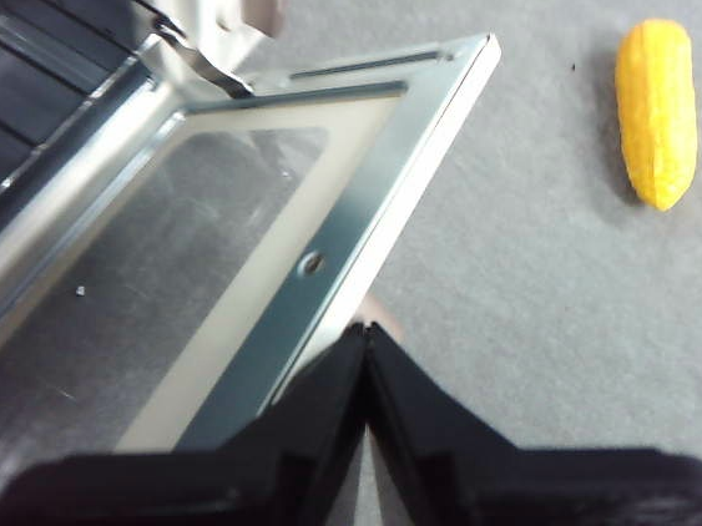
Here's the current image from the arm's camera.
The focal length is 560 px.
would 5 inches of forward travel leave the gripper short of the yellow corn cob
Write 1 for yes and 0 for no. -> 1
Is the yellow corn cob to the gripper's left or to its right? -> right
